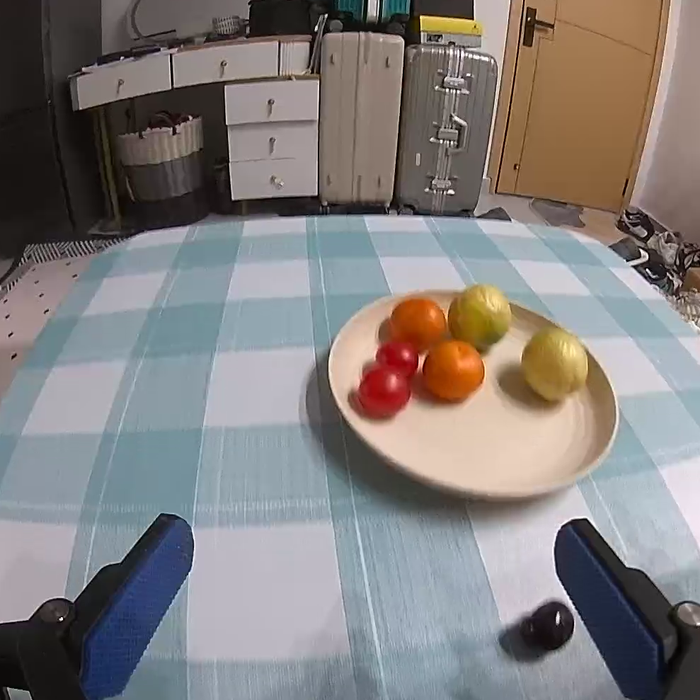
### The cream plate at pixel column 505, row 442 stays where it is. Does the red tomato at pixel column 383, row 394 need to be moved left or right to reach it?
A: left
B: right
B

### Is a finger opening of 0.6 in too small for the red tomato at pixel column 383, row 394?
A: No
B: Yes
B

